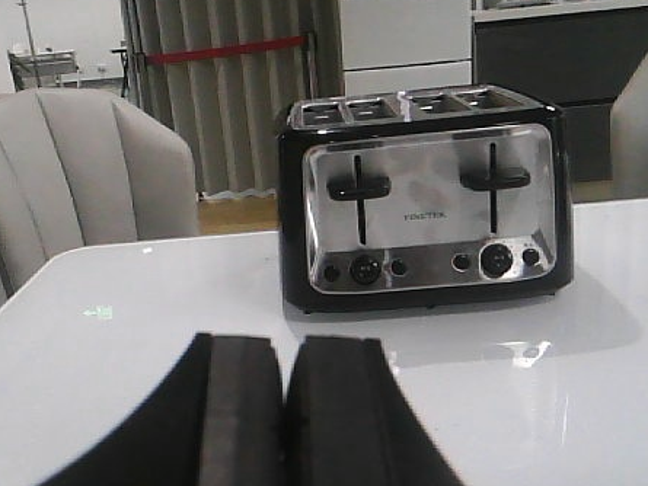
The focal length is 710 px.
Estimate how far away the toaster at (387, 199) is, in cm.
60.8
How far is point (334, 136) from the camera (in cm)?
60.9
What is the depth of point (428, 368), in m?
0.551
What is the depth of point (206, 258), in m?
0.854
